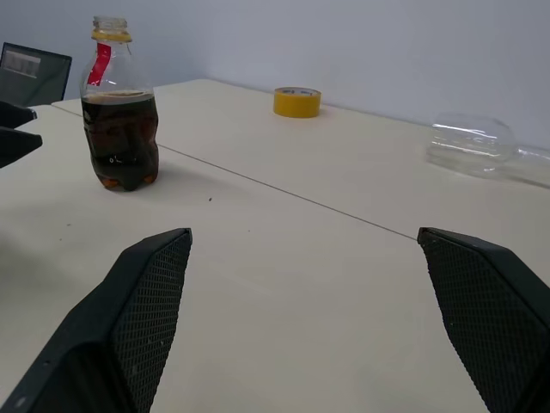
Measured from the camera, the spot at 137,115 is 13 in away.
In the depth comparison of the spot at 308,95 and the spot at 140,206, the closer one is the spot at 140,206.
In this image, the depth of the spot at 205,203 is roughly 13 in.
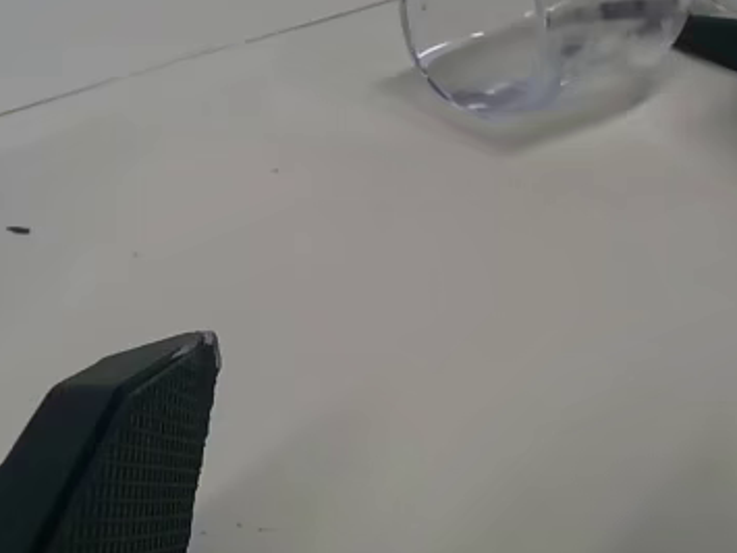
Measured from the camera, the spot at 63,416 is 3 in away.
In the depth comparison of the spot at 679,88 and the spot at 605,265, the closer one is the spot at 605,265.
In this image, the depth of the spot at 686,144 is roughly 9 in.
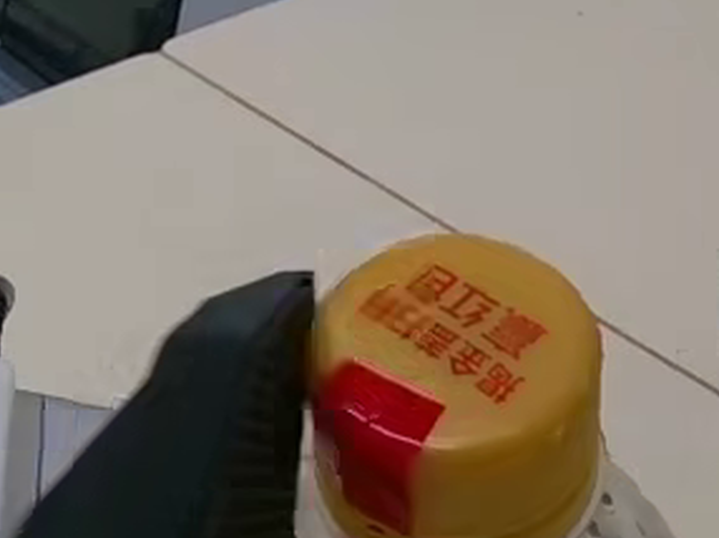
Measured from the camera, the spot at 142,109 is 22 in away.
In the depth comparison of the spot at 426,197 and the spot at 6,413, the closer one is the spot at 6,413.
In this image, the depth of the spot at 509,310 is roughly 4 in.
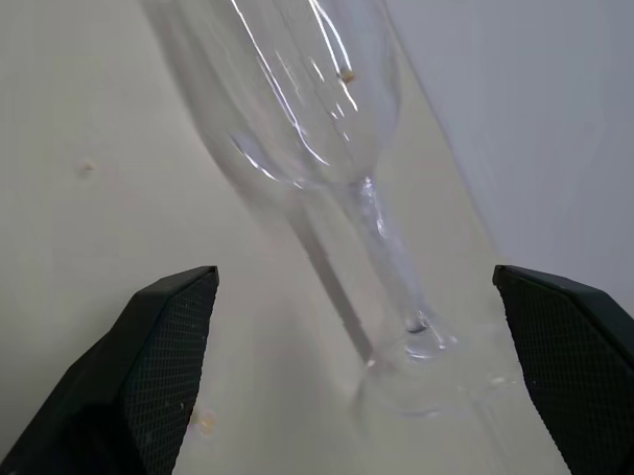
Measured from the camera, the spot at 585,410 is 3 in away.
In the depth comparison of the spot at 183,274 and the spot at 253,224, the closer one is the spot at 183,274.
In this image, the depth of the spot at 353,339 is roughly 8 in.
